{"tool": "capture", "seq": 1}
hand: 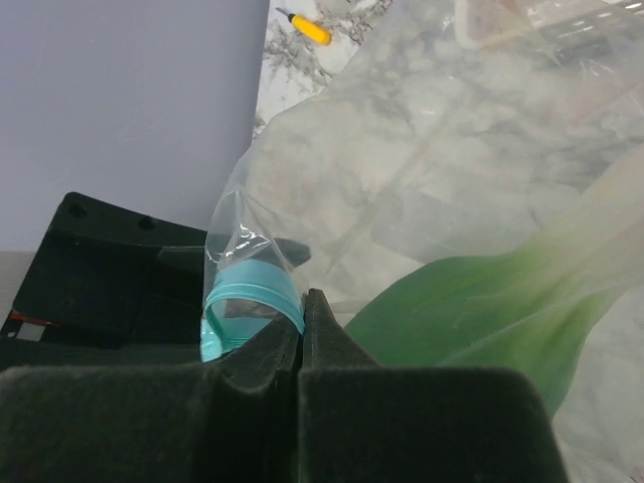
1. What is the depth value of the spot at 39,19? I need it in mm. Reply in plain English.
Depth: 537 millimeters.
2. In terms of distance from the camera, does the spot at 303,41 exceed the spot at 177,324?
Yes.
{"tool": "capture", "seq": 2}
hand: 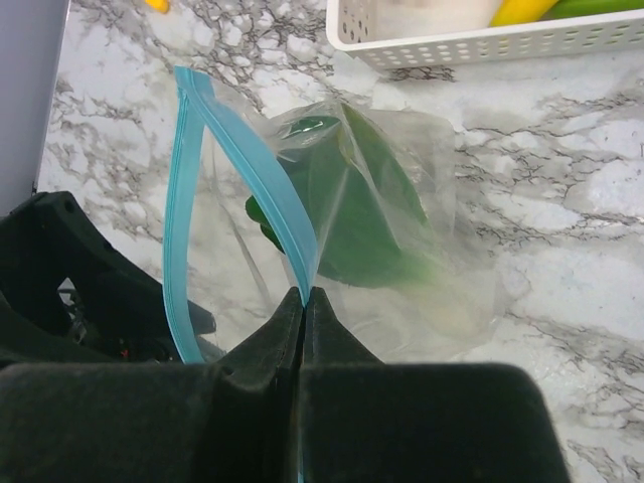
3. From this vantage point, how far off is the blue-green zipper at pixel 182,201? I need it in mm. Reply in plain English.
The depth is 192 millimeters.
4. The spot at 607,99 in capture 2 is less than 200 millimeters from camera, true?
No.
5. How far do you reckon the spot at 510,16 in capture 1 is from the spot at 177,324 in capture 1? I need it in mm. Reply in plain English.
It's about 337 millimeters.
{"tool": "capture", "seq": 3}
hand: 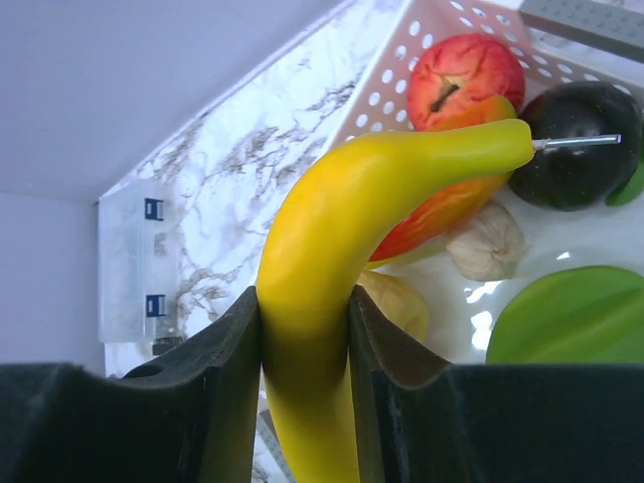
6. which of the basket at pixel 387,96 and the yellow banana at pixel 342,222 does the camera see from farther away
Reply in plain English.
It's the basket.
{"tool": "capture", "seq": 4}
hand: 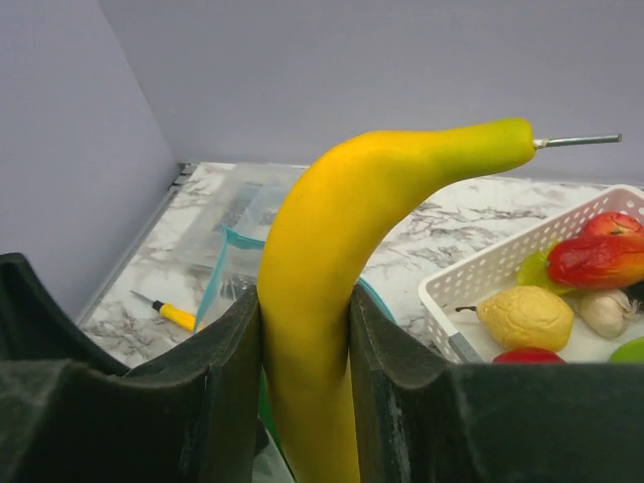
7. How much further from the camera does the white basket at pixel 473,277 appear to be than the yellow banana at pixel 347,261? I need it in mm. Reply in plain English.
About 318 millimeters further away.
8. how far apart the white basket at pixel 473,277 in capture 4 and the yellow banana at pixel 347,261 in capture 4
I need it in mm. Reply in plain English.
I get 355 millimeters.
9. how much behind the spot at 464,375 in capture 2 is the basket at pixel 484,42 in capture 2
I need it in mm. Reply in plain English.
261 millimeters.
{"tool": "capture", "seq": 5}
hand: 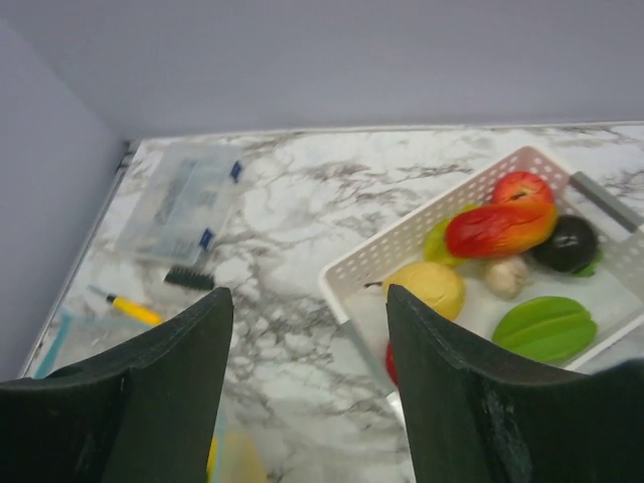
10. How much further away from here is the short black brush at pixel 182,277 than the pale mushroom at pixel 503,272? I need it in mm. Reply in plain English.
138 millimeters.
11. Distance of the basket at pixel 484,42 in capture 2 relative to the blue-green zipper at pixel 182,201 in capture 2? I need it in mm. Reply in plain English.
Looks like 252 millimeters.
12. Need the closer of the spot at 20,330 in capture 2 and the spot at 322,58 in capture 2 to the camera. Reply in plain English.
I'd say the spot at 20,330 in capture 2.
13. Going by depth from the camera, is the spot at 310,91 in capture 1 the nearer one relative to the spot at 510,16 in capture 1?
No.
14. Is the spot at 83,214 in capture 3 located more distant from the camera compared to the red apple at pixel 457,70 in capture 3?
Yes.
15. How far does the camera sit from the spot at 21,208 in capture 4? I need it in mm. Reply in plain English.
About 479 millimeters.
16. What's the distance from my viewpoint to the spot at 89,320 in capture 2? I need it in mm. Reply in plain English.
Somewhere near 252 millimeters.
